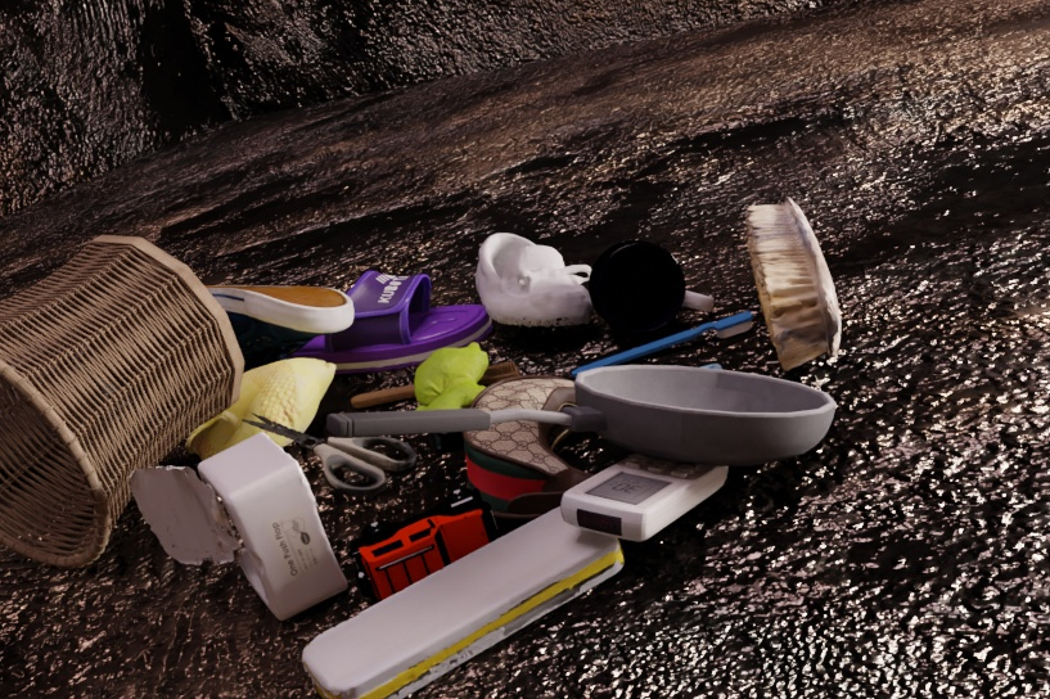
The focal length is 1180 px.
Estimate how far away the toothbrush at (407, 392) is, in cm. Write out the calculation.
Opposite edges: (351, 406), (517, 367)
Actual size parallel to the image plane ≈ 15.9 cm
Apparent size = √((517 - 351)² + (406 - 367)²) = 171 px
Depth = focal length × actual size / apparent size = 1180 × 15.9 / 171 = 109.7 cm
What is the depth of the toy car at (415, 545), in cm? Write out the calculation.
Opposite edges: (361, 572), (485, 507)
Actual size parallel to the image plane ≈ 9.2 cm
Apparent size = √((485 - 361)² + (572 - 507)²) = 140 px
Depth = focal length × actual size / apparent size = 1180 × 9.2 / 140 = 77.5 cm
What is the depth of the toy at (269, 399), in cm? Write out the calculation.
Opposite edges: (188, 449), (334, 365)
Actual size parallel to the image plane ≈ 15.8 cm
Apparent size = √((334 - 188)² + (449 - 365)²) = 168 px
Depth = focal length × actual size / apparent size = 1180 × 15.8 / 168 = 111.0 cm
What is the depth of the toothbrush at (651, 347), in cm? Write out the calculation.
Opposite edges: (569, 374), (754, 319)
Actual size parallel to the image plane ≈ 17.1 cm
Apparent size = √((754 - 569)² + (374 - 319)²) = 193 px
Depth = focal length × actual size / apparent size = 1180 × 17.1 / 193 = 104.5 cm
